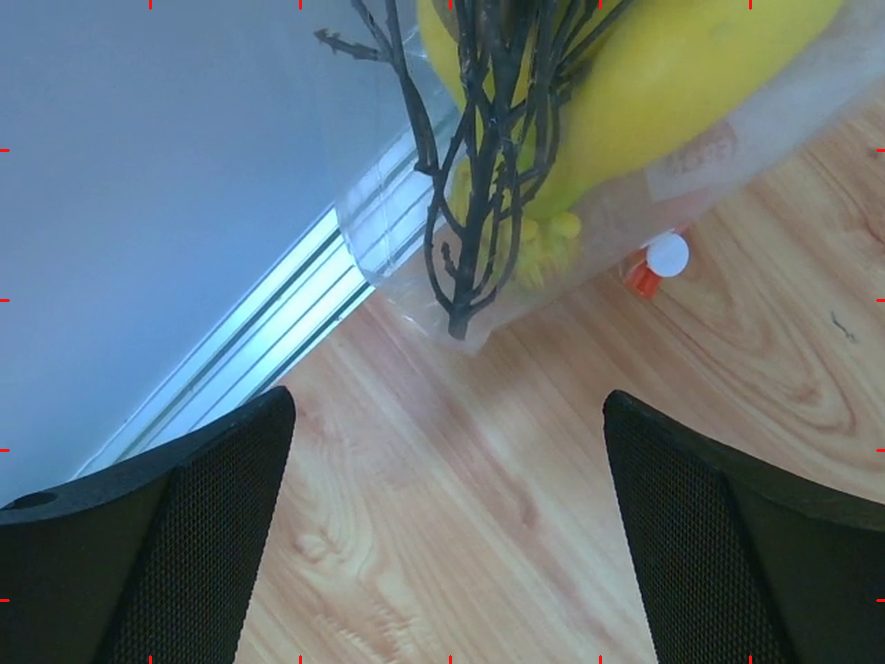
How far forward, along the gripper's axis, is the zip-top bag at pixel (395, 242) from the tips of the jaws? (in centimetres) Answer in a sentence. For the fingertips to be even with the zip-top bag at pixel (395, 242), the arm must advance 9.6 centimetres.
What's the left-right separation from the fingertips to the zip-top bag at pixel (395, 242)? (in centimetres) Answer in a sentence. The arm's lateral step to align the jaws with the zip-top bag at pixel (395, 242) is 2.3 centimetres left.
